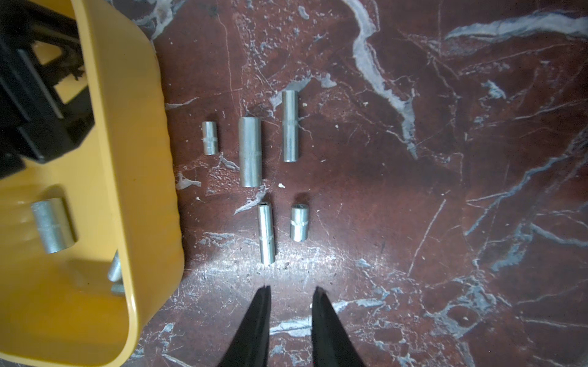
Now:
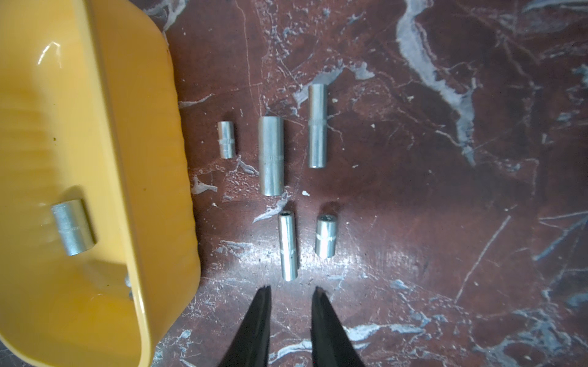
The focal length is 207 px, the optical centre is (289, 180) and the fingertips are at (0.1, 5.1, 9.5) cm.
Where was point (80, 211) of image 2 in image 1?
[61, 209]
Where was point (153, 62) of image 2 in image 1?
[144, 68]
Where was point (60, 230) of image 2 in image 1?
[40, 228]
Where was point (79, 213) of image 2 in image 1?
[60, 211]
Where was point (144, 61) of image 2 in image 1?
[134, 66]
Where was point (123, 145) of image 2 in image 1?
[116, 140]
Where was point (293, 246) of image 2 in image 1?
[270, 233]
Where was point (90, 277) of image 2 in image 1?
[70, 276]
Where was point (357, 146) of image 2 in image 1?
[324, 144]
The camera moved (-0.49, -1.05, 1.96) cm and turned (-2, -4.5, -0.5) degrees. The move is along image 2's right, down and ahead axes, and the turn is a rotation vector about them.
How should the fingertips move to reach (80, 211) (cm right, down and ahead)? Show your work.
Same point in image 1: (61, 209)
Lens distortion: small
Corrected for the turn = (61, 209) rotated by (2, 4.5, 0.5) degrees = (95, 198)
Shift in x = 95 - 80 = 15 px
Pixels from centre = 95 - 289 = -194 px
Depth = (focal length * move right - pixels from centre * move ahead) / shift = (207 * (-0.49) - (-194) * 1.96) / 15 = (-101.43 - (-380.24)) / 15 = 278.81 / 15 = 18.6 cm
Right of the camera ≈ -18.8 cm
Down from the camera ≈ 2.6 cm
From the fingertips = (right, down, depth) - fingertips = (-18.8, 2.6, 18.6) - (0.1, 5.1, 9.5) = (-18.9, -2.5, 9.1) cm
Between the fingers? no
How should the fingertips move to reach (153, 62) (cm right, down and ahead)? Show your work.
Same point in image 1: (144, 68)
Lens distortion: small, but non-square pixels can throw off triangulation
Estimated depth ≈ 13.2 cm
Right of the camera ≈ -8.7 cm
Down from the camera ≈ -7.1 cm
From the fingertips = (right, down, depth) - fingertips = (-8.7, -7.1, 13.2) - (0.1, 5.1, 9.5) = (-8.8, -12.2, 3.7) cm
Between the fingers? no
